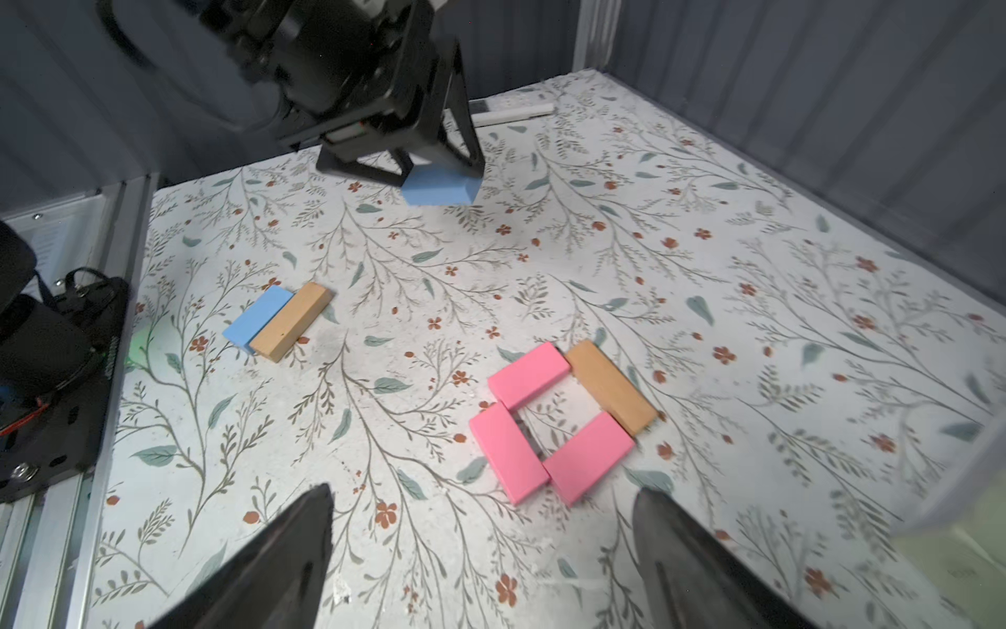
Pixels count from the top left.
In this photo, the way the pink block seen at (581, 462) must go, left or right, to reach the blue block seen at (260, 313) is left.
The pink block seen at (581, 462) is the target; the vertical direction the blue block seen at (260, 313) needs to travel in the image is down.
